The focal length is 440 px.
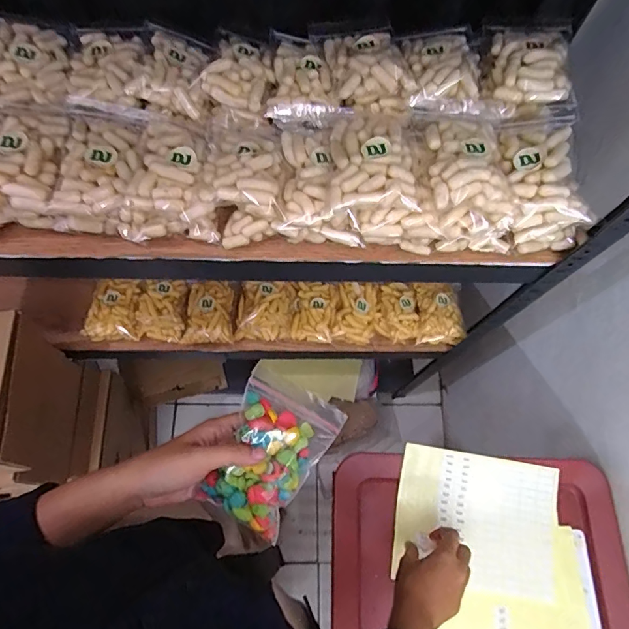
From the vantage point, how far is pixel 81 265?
0.48m

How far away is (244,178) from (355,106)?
0.17 meters

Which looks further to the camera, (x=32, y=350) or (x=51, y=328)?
(x=51, y=328)

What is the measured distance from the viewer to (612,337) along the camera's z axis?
60.5cm

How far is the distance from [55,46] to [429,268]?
0.52 meters

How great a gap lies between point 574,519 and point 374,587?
28.7 centimetres

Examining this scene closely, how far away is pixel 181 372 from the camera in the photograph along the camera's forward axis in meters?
1.14

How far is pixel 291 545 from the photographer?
1.16 m

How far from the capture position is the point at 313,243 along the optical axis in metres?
0.48

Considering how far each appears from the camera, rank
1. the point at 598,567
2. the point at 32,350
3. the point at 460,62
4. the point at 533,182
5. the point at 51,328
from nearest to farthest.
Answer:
the point at 533,182
the point at 460,62
the point at 598,567
the point at 32,350
the point at 51,328

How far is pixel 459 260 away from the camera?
1.625 ft

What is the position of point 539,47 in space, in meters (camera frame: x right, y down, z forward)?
(0.246, -0.291, 0.479)

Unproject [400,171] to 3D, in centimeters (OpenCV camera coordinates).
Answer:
(8.2, -13.4, 41.4)

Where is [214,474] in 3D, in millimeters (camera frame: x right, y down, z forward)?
(-81, 130, 358)

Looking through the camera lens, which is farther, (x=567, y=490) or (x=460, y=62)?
(x=567, y=490)

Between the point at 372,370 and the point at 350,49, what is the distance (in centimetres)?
76.9

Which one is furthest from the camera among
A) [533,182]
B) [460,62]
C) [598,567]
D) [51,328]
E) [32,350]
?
[51,328]

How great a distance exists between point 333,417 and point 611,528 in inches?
18.29

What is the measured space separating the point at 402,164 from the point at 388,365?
2.903 feet

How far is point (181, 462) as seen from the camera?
1.076ft

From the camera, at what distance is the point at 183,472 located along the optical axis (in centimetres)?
32.7

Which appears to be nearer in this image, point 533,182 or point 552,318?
point 533,182

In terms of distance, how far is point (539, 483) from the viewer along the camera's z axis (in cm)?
59.1
